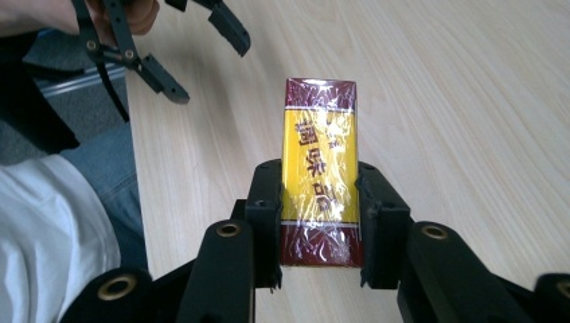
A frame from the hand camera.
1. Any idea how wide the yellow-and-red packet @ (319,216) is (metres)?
Just about 0.023 metres.
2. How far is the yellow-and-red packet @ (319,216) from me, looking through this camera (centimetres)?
It's about 8.8 centimetres away.
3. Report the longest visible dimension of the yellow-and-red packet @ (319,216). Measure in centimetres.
6.2 centimetres.
